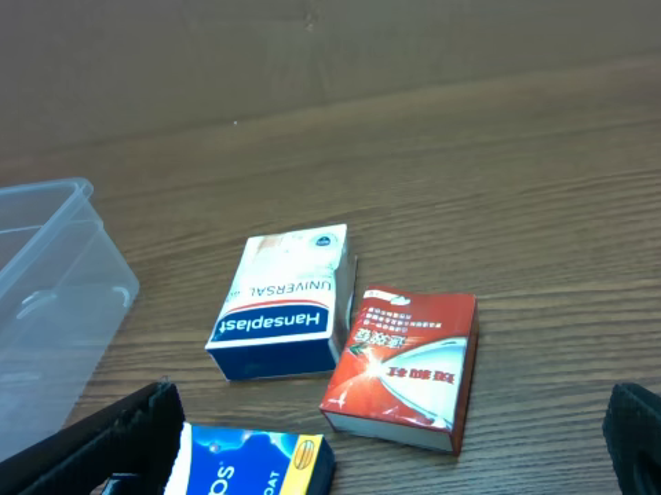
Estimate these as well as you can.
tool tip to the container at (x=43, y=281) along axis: 165 mm
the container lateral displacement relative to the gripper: Left 213 mm
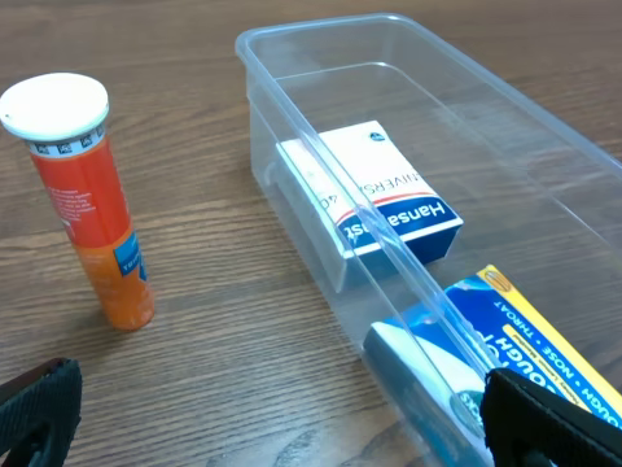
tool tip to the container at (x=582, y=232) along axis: 142 mm
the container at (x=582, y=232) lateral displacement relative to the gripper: Right 171 mm
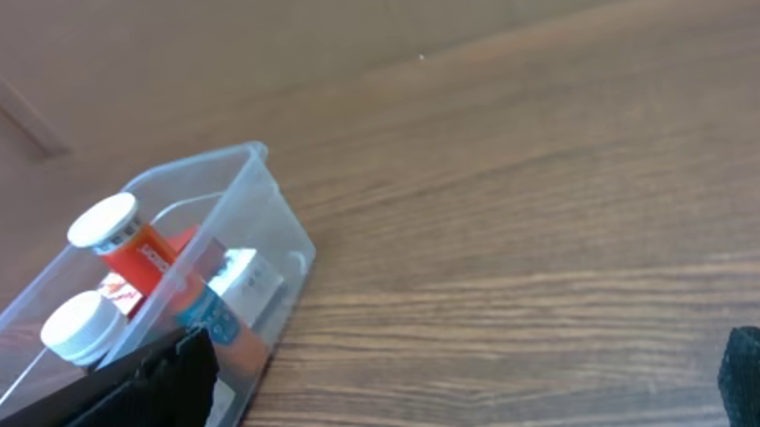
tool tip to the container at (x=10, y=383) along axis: 154 mm
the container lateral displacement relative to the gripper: Left 265 mm
